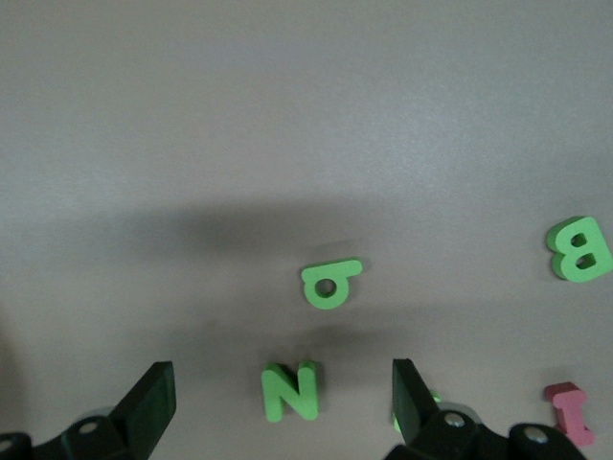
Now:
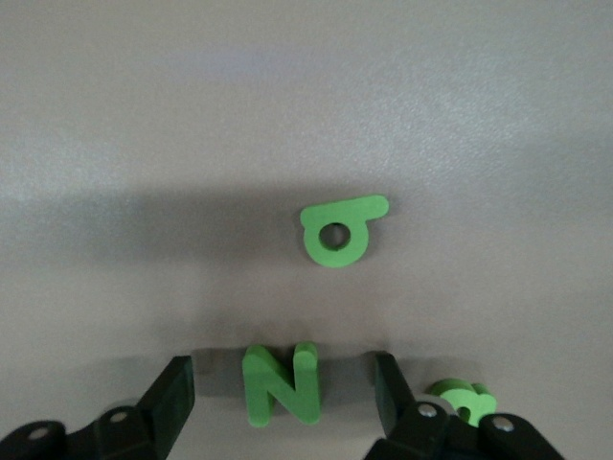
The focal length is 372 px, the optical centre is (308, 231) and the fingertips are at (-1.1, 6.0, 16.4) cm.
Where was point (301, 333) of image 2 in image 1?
[303, 354]
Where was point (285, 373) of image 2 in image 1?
[292, 383]
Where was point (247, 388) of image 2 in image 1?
[265, 394]
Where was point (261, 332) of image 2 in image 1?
[275, 353]
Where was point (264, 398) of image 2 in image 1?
[278, 401]
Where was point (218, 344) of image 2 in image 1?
[244, 362]
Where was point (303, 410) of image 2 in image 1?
[305, 410]
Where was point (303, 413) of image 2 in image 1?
[305, 412]
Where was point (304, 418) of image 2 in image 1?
[306, 415]
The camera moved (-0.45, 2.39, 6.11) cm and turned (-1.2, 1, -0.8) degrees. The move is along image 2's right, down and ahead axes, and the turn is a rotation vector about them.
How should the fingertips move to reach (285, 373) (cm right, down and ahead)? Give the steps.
Match in image 1: (292, 383)
Lens distortion: small
With the camera's turn undone = (292, 383) rotated by (1.2, -1, 0.8) degrees = (284, 374)
Parallax in x = 284 - 285 = -1 px, too small to triangulate
Estimated depth ≈ 14.8 cm
Right of the camera = (x - centre x) * depth / focal length = (285 - 308) * 14.8 / 372 = -0.9 cm
Down from the camera = (y - centre y) * depth / focal length = (373 - 231) * 14.8 / 372 = 5.6 cm
Offset = (right, down, depth) - fingertips = (-0.9, 5.6, 14.8) - (-1.1, 6.0, 16.4) = (0.2, -0.4, -1.6) cm
Between the fingers? yes
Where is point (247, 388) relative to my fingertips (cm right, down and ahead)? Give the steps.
Match in image 1: (265, 394)
Lens distortion: small
With the camera's turn undone = (265, 394) rotated by (1.2, -1, 0.8) degrees = (257, 384)
Parallax in x = 257 - 247 = 10 px
Pixels from centre = 257 - 308 = -51 px
Depth = (focal length * move right - pixels from centre * move ahead) / parallax = (372 * (-0.45) - (-51) * 6.11) / 10 = (-167.4 - (-311.61)) / 10 = 144.21 / 10 = 14.4 cm
Right of the camera = (x - centre x) * depth / focal length = (247 - 308) * 14.4 / 372 = -2.4 cm
Down from the camera = (y - centre y) * depth / focal length = (388 - 231) * 14.4 / 372 = 6.1 cm
Offset = (right, down, depth) - fingertips = (-2.4, 6.1, 14.4) - (-1.1, 6.0, 16.4) = (-1.3, 0.1, -2.0) cm
Between the fingers? yes
